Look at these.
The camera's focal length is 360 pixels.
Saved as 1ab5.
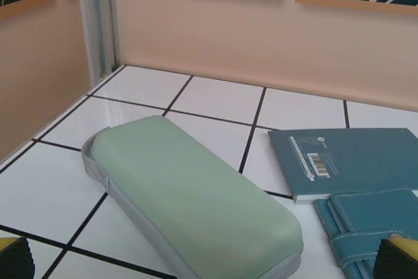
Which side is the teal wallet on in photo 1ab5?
right

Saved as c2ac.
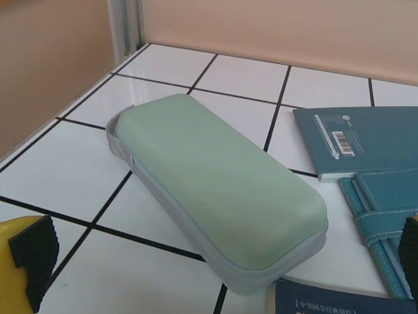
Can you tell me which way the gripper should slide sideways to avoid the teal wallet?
left

